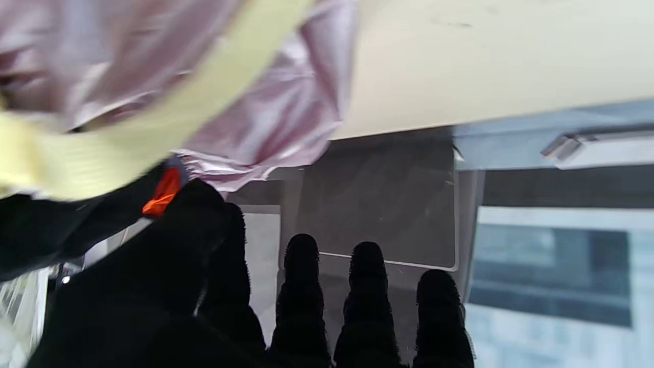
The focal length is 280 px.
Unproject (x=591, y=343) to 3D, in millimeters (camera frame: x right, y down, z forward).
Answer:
(361, 199, 355)

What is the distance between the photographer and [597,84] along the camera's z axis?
12.36 inches

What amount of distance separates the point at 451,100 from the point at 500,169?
0.150 metres

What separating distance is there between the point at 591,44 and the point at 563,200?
224mm

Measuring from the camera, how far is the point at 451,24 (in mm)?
237

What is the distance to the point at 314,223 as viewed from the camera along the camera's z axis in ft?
1.938

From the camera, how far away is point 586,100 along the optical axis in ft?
1.151

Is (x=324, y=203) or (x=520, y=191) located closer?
(x=520, y=191)

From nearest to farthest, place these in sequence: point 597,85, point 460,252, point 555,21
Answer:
point 555,21
point 597,85
point 460,252

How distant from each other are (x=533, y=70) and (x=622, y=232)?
0.251m

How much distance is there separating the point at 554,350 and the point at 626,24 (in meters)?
0.390

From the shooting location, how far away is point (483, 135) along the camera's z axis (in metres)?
0.445

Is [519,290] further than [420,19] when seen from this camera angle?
Yes

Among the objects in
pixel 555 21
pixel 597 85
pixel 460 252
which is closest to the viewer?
pixel 555 21

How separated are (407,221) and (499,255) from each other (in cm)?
14.2

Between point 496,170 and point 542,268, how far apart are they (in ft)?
0.499

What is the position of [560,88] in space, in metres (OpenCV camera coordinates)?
(0.292, -0.121, 0.327)

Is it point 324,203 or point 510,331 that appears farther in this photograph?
point 324,203

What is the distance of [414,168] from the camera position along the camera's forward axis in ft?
1.620

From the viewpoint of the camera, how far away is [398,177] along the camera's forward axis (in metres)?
0.506

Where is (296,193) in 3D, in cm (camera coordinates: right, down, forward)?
(-4.1, 0.9, 63.2)

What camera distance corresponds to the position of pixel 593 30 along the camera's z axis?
0.767 feet

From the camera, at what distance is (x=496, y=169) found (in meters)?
0.433
